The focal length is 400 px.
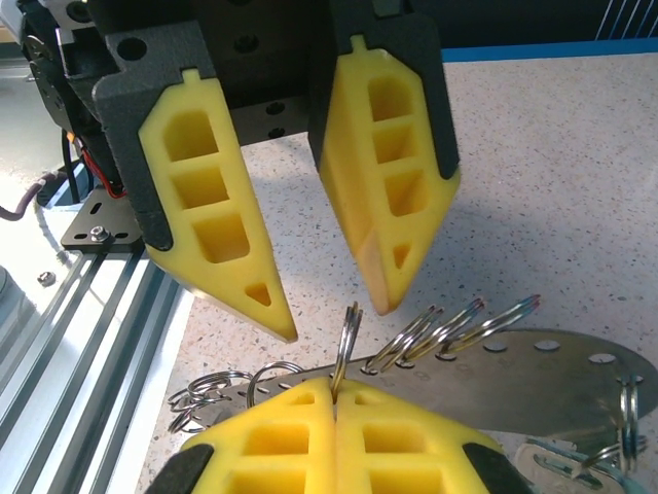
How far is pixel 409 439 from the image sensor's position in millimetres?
72

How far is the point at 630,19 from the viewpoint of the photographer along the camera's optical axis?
56.4 cm

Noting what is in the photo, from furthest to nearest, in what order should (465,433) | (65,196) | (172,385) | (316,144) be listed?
1. (65,196)
2. (172,385)
3. (316,144)
4. (465,433)

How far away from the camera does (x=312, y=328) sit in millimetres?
267

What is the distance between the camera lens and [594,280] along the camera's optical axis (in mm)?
281

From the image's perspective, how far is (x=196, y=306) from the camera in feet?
0.932

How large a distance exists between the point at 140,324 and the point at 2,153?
0.330 m

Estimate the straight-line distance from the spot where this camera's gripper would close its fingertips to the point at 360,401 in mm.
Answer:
13

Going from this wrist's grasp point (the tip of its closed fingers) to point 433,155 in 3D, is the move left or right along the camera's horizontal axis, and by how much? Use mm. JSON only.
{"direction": "right", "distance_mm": 24}

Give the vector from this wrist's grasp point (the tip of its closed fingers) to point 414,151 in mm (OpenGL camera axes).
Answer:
(20, 59, -8)

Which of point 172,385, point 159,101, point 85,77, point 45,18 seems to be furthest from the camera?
point 45,18

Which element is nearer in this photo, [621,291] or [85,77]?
[85,77]

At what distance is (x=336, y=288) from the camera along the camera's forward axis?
288 mm

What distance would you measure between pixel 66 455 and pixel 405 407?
233 millimetres

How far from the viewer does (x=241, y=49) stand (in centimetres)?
10.9

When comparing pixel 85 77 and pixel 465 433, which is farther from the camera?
pixel 85 77

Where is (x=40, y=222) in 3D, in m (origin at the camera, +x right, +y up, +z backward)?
(-0.260, 0.025, -0.358)

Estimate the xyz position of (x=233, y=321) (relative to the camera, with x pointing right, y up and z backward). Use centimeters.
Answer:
(-6.6, -4.8, -27.3)

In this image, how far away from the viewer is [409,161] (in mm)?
99

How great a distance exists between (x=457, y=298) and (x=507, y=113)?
10.57 inches

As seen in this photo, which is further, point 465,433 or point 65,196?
point 65,196

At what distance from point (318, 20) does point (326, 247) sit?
221 mm

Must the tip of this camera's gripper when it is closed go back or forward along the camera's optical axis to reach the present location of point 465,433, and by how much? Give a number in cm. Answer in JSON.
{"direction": "back", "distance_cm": 2.7}

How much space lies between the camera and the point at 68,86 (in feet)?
0.935

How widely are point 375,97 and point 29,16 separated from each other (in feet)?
0.958

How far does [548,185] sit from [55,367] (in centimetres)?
40.6

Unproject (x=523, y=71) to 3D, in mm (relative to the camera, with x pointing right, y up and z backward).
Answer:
(246, 229, -508)
